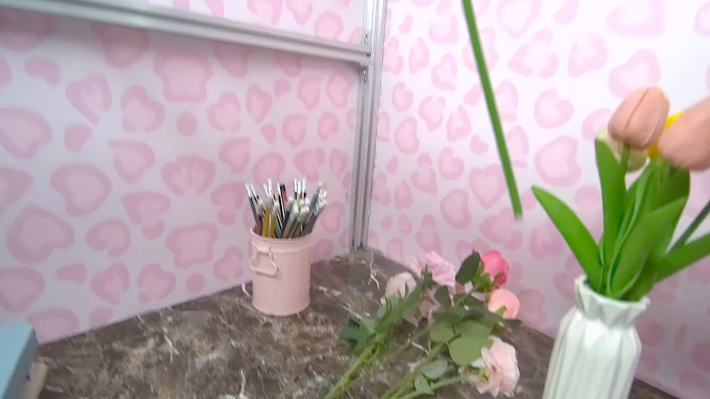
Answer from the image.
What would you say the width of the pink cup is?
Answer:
roughly 85 millimetres
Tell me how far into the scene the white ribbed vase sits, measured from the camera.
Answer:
roughly 304 millimetres
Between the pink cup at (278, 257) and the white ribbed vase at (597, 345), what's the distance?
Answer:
roughly 396 millimetres
